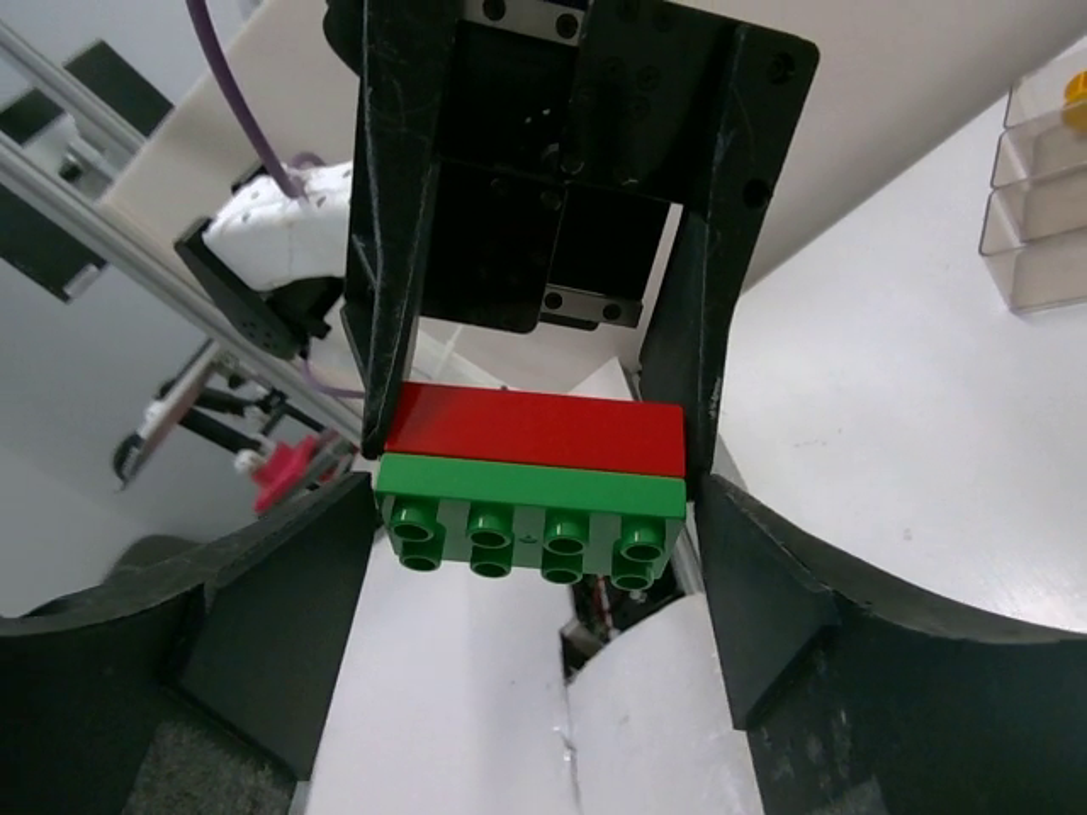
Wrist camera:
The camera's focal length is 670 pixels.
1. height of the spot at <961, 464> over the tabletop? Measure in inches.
0.0
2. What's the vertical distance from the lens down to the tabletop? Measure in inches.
16.0
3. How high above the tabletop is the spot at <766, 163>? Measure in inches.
13.1
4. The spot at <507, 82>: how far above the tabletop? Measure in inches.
15.3
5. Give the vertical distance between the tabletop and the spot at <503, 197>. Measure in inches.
14.4
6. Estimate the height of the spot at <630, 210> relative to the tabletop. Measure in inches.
13.2
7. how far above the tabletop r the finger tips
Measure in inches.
13.0
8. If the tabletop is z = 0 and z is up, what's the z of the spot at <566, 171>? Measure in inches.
14.2
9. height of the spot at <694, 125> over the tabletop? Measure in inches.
13.6
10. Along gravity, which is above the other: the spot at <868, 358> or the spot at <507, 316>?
spot at <507, 316>
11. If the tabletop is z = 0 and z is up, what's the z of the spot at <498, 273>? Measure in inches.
13.8
